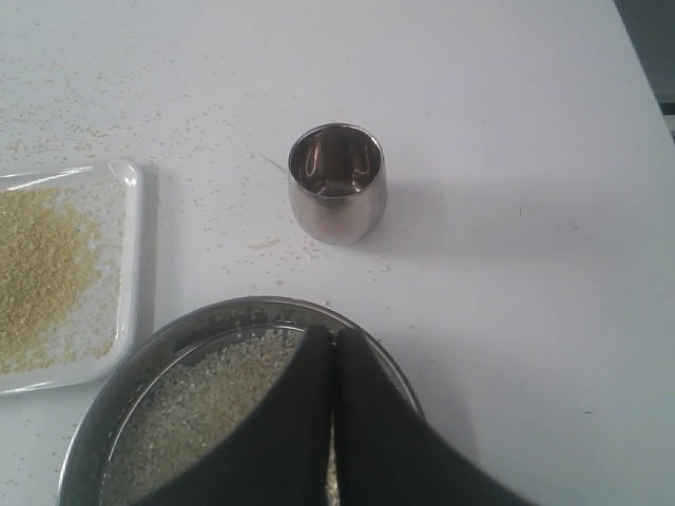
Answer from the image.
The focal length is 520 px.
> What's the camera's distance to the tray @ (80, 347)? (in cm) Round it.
About 39 centimetres
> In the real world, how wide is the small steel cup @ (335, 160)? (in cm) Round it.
About 7 centimetres
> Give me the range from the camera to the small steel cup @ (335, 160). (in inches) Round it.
About 16 inches
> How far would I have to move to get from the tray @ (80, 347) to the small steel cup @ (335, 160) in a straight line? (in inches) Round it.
About 9 inches
